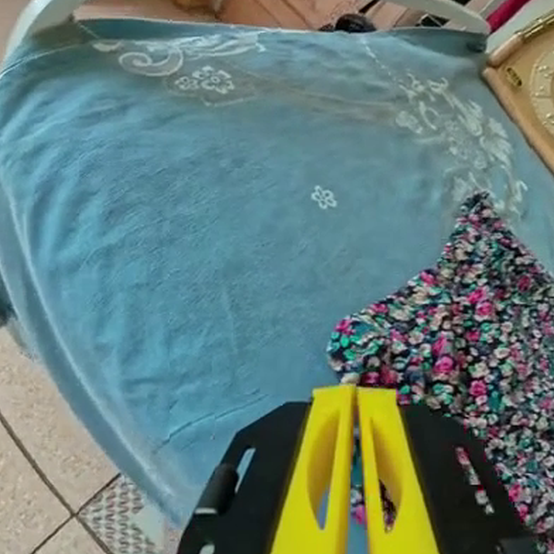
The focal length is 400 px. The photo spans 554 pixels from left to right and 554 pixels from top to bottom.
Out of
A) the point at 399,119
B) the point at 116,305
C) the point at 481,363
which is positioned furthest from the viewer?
the point at 399,119

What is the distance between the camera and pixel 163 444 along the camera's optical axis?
0.263 meters

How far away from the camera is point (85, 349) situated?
0.930 feet

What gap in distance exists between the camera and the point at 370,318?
34.0 centimetres

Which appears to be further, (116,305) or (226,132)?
(226,132)

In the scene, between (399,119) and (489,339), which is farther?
(399,119)

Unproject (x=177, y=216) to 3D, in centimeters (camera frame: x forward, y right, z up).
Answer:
(32.7, -8.0, 5.0)

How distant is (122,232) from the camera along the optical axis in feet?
1.000

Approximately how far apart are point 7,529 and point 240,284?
771mm

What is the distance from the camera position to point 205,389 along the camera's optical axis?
0.892 feet

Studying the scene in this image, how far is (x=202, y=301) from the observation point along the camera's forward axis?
0.983 ft

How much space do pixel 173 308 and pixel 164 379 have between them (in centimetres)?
5.1

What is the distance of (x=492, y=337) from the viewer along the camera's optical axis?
1.299 ft

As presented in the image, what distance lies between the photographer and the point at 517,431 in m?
0.348

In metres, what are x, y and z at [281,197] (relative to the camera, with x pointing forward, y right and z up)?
(0.384, 0.003, 0.075)

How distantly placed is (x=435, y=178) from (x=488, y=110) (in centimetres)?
42.4

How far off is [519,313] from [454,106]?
450mm

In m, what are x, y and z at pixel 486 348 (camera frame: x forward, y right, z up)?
(0.381, 0.222, -0.067)

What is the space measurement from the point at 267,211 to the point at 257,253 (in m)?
0.049

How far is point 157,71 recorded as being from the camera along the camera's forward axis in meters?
0.408

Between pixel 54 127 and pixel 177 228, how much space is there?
151mm

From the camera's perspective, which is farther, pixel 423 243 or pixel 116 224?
pixel 423 243

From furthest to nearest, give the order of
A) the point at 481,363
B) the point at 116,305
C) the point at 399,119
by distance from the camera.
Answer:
the point at 399,119 > the point at 481,363 > the point at 116,305
